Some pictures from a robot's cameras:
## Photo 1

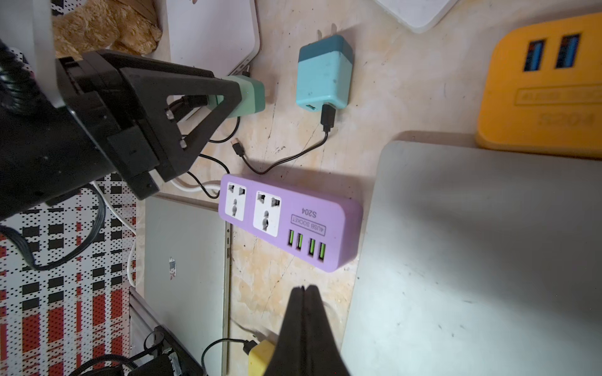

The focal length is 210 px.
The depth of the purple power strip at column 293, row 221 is 0.174 metres.
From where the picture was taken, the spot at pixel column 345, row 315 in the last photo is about 0.178 metres away.
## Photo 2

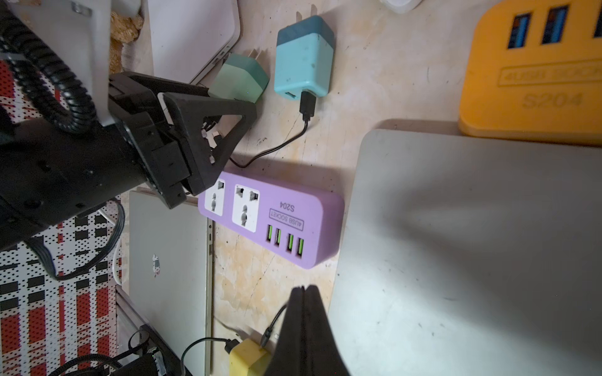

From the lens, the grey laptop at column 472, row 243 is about 0.106 metres away.
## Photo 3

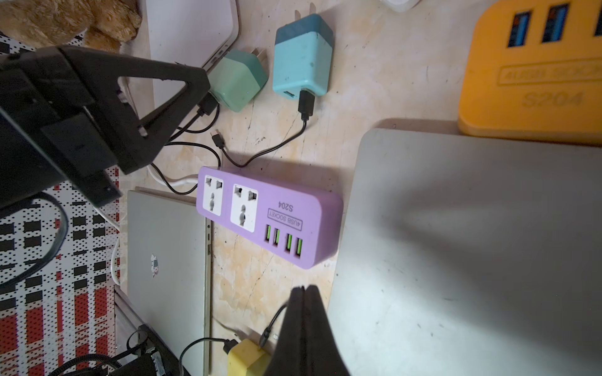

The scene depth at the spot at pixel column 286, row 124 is 0.195 metres.
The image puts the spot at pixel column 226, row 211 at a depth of 0.199 metres.
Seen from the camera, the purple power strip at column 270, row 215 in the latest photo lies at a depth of 0.164 metres.
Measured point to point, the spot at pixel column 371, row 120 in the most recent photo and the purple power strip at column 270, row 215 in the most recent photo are 0.099 metres apart.
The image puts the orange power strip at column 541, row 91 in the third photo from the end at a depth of 0.091 metres.
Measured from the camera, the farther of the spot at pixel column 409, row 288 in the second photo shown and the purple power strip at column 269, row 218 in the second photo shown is the purple power strip at column 269, row 218 in the second photo shown.
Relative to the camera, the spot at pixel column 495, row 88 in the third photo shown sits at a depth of 0.087 metres.
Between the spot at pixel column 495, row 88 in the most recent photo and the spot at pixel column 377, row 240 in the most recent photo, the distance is 0.090 metres.
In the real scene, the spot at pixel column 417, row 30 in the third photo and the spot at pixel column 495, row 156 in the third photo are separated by 0.086 metres, point to point.
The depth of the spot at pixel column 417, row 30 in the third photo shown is 0.131 metres.
